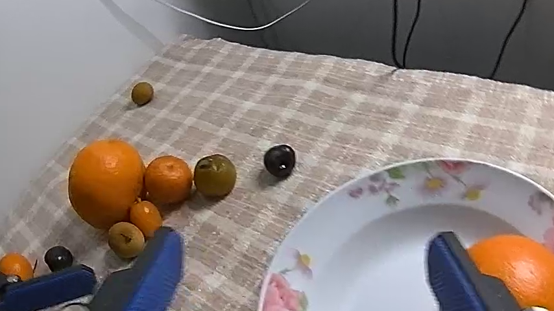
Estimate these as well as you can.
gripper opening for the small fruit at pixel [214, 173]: 1.3 inches
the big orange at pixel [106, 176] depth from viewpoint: 10.7 inches
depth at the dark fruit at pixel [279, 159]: 11.6 inches
